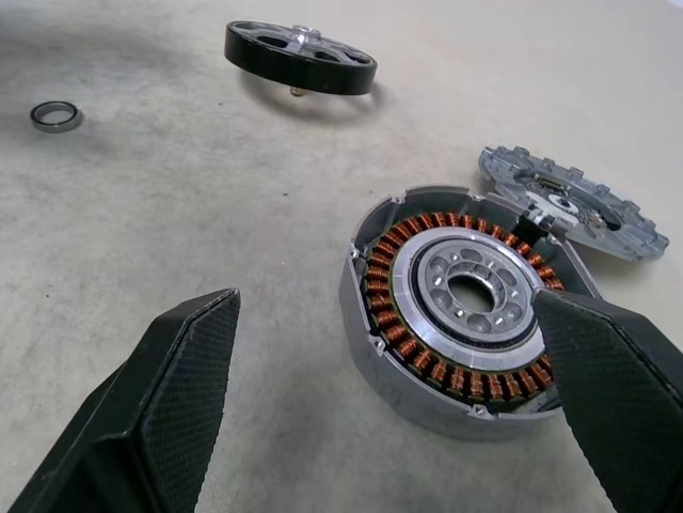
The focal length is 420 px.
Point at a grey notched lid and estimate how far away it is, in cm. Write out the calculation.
Location: (577, 208)
Edge pixels: (481, 152), (660, 256)
Apparent size = sqrt((660 - 481)^2 + (256 - 152)^2) = 207 px
Real size ≈ 9.2 cm
Depth = focal length * real size / apparent size = 420 * 9.2 / 207 = 18.7 cm
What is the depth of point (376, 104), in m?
0.26
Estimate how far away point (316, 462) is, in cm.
12.1
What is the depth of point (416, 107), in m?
0.27
